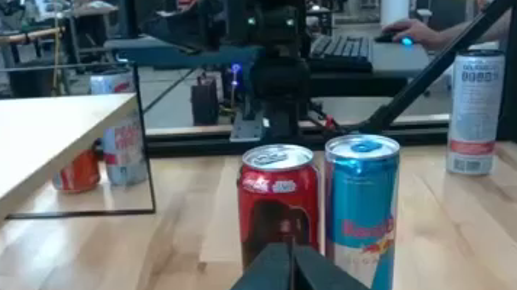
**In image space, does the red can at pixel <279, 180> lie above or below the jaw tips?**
above

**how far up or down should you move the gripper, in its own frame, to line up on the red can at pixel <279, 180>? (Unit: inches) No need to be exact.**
down: 2 inches

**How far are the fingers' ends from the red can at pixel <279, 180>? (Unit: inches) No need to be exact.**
9 inches

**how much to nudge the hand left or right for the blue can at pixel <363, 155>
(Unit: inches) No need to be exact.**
right: 3 inches

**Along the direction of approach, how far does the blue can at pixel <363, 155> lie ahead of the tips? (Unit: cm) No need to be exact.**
21 centimeters

